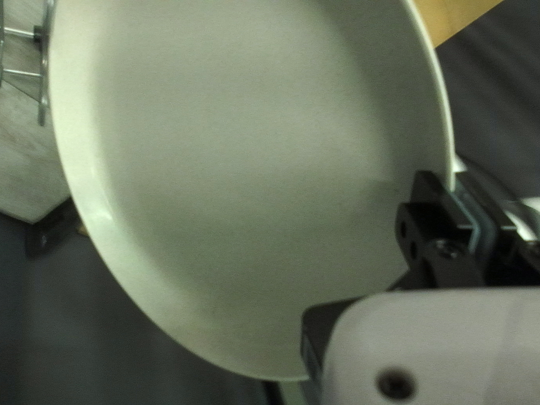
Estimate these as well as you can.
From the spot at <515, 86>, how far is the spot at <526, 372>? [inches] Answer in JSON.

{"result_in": 32.8}

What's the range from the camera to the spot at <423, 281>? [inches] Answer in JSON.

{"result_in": 4.2}

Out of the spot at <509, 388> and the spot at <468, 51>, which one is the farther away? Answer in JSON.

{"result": "spot at <468, 51>"}

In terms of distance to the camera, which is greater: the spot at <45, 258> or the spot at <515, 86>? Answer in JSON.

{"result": "spot at <515, 86>"}

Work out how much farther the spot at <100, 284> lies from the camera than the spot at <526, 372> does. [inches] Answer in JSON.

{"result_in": 18.9}

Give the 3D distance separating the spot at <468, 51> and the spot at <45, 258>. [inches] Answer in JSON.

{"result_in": 33.3}

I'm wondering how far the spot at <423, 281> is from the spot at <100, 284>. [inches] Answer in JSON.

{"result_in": 20.5}

